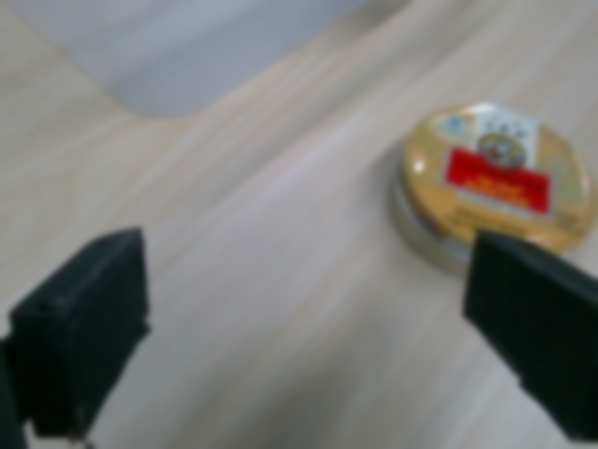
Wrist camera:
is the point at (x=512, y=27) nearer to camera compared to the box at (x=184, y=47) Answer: no
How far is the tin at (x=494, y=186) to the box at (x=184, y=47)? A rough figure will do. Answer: Looks like 17 cm.
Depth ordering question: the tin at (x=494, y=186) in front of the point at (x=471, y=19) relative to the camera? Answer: yes
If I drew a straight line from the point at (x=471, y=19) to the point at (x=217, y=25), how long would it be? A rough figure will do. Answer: Close to 15 cm.
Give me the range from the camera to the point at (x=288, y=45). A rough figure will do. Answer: About 22 cm from the camera.
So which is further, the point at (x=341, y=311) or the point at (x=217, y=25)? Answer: The point at (x=217, y=25) is the farther one.
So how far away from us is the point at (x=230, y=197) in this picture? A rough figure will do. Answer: Roughly 17 cm.
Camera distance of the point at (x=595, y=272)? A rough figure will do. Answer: 16 cm, roughly.
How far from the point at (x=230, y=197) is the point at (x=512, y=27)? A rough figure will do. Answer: Close to 20 cm.
